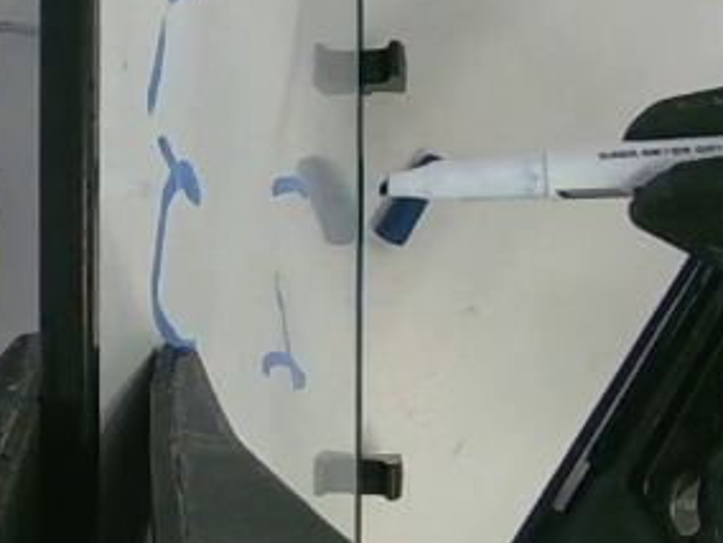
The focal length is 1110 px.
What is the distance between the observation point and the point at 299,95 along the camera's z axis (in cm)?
27.2

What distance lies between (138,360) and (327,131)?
0.199m

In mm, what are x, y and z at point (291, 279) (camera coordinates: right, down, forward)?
(-17, 2, 262)

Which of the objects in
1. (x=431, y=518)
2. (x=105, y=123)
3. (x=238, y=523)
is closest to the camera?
(x=238, y=523)

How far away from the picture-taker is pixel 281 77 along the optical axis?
0.243 metres

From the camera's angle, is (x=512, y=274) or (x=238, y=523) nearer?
(x=238, y=523)

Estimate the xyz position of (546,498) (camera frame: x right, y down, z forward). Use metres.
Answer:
(0.079, 0.101, 0.519)

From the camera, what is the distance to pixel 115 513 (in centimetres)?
12.1

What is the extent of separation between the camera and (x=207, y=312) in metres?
0.172

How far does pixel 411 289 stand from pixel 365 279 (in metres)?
0.025

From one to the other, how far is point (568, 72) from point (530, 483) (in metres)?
0.183

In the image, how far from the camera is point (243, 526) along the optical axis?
0.282 ft

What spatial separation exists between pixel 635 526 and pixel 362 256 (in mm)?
221

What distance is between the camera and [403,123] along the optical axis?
44.8 centimetres

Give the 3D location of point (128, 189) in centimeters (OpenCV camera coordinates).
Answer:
(-2.8, -1.0, 12.8)

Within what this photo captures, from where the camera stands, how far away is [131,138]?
129 millimetres

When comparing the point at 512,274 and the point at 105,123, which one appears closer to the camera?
the point at 105,123

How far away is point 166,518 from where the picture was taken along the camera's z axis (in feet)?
0.286

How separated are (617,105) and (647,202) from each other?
1.154 feet

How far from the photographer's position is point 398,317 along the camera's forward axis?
0.449m

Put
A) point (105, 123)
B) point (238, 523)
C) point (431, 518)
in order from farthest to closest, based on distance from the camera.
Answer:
point (431, 518)
point (105, 123)
point (238, 523)

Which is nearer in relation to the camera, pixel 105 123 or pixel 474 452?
pixel 105 123

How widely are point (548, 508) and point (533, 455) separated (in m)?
0.028
